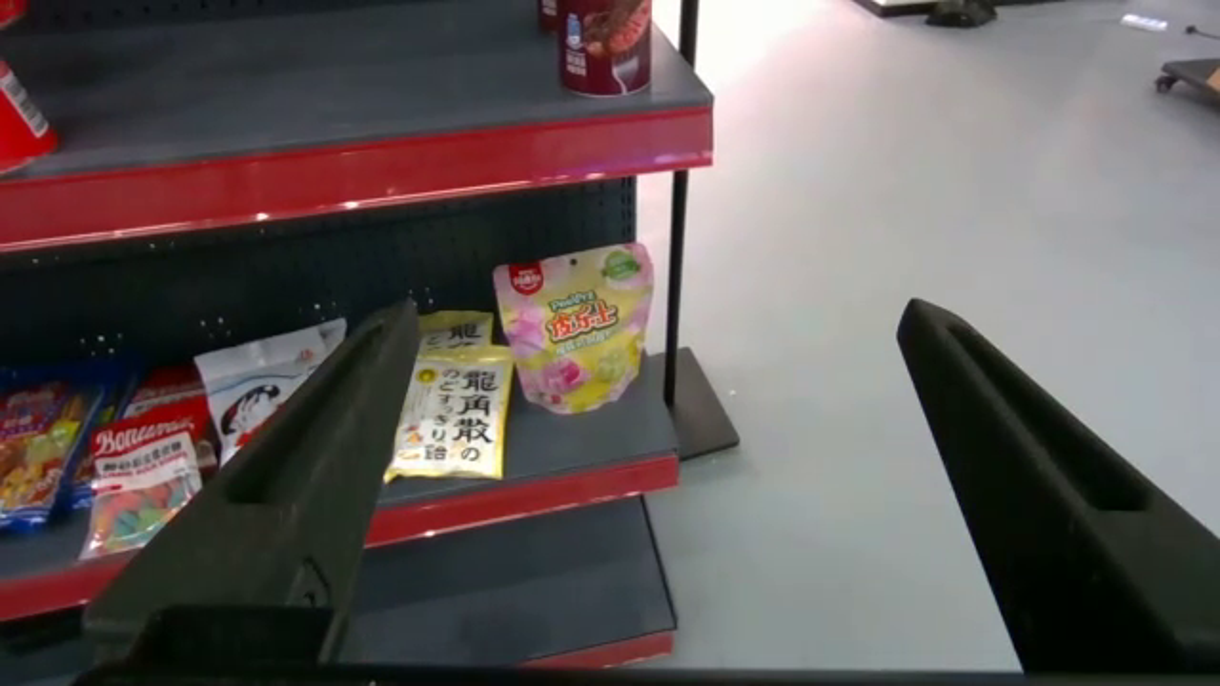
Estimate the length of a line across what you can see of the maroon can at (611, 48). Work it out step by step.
Actual size ≈ 5.9 cm
Edge pixels: (561, 48), (650, 48)
Size in pixels = 650 − 561 = 89 px
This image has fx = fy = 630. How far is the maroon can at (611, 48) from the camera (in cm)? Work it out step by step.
Distance from the camera = focal length × actual size / size in pixels = 630 × 5.9 / 89 = 41.8 cm
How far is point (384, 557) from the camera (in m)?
1.081
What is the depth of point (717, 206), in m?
1.956
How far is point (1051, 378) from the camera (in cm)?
152.3
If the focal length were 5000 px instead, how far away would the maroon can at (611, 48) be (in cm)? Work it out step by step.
Distance from the camera = focal length × actual size / size in pixels = 5000 × 5.9 / 89 = 331.5 cm
